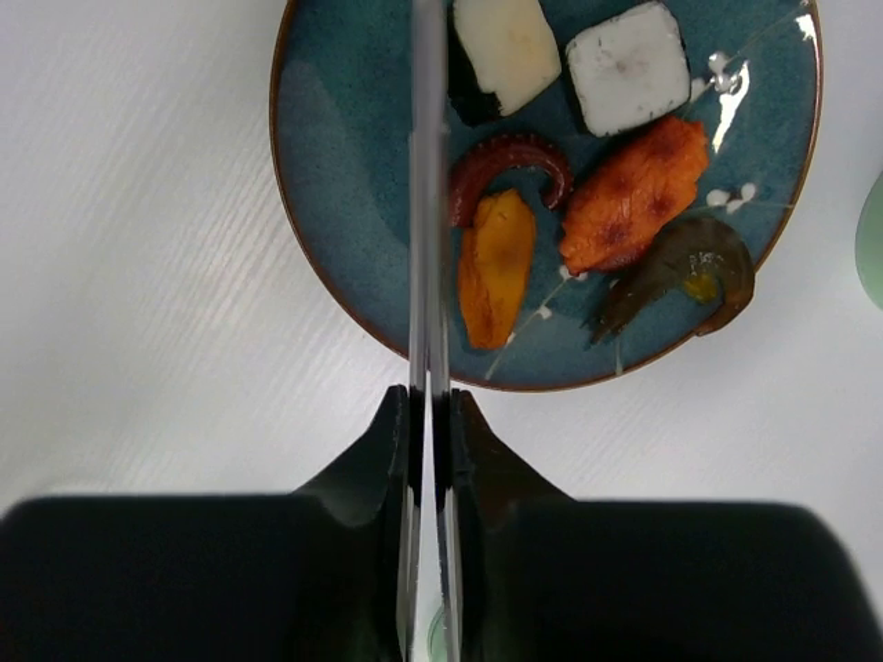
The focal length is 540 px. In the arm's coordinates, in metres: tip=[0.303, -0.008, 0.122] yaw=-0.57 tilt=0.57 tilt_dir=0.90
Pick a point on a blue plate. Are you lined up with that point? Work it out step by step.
Blue plate: pixel (341, 68)
Going straight down, the gripper lands at: (426, 321)
Gap right in the picture ≈ -0.033 m
Gap up in the picture ≈ 0.099 m
Picture right, in the arm's axes = (cos(yaw), sin(yaw)) = (cos(-0.57), sin(-0.57)) = (0.842, -0.540)
Picture up, in the arm's axes = (-sin(yaw), cos(yaw)) = (0.540, 0.842)
Move = gap right × picture right + gap up × picture up = -0.033 × (0.842, -0.540) + 0.099 × (0.540, 0.842) = (0.026, 0.101) m
Goal = tip + move = (0.303, -0.008) + (0.026, 0.101) = (0.329, 0.093) m
Length of the move = √(0.026² + 0.101²) = 0.104 m
Lined up (within 0.02 m)? 0.104 ≥ 0.02, so no
